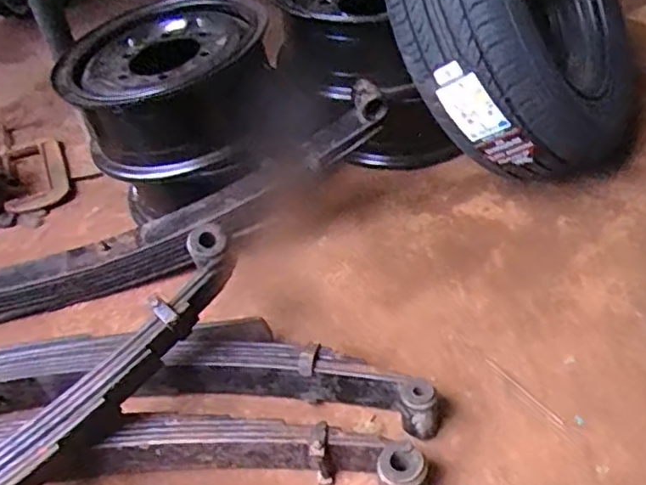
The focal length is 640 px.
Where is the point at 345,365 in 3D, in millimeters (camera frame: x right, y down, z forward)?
(32, 178, 921)

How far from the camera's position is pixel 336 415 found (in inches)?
37.51

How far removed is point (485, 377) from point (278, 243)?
43.6 centimetres

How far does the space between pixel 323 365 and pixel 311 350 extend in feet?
0.096

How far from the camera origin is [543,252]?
116.1 centimetres

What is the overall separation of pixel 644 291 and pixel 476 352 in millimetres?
311

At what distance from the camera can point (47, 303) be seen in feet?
3.820

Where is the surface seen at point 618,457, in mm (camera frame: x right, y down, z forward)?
(403, 293, 870)

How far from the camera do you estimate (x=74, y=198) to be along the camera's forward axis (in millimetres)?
1442

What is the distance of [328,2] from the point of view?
4.494 ft

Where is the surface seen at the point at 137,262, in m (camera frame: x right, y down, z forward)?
(-0.341, 0.036, 1.168)

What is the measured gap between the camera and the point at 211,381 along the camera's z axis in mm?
973

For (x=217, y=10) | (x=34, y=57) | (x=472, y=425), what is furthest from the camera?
(x=34, y=57)

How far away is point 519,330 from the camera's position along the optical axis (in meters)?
1.037

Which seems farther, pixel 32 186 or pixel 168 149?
pixel 32 186

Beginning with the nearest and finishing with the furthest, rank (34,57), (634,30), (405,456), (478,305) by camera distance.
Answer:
1. (405,456)
2. (478,305)
3. (634,30)
4. (34,57)

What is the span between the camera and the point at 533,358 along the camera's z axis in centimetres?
100.3

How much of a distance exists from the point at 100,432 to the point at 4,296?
1.374 feet

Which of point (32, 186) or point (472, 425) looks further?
point (32, 186)

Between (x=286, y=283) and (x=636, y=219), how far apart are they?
672 mm

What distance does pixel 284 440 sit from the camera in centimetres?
84.9

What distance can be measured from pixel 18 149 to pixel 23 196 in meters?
0.241

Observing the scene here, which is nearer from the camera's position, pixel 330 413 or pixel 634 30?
pixel 330 413
